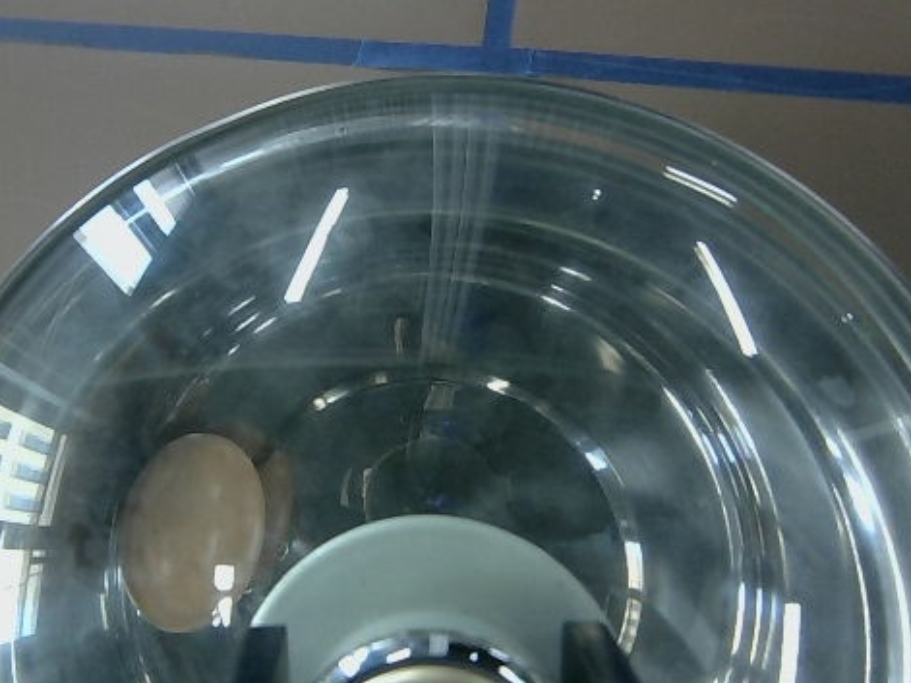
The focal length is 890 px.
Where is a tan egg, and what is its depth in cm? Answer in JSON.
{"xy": [192, 517], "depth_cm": 25.5}
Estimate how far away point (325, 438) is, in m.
0.273
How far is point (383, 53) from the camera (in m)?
0.331
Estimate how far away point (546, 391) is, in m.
0.270
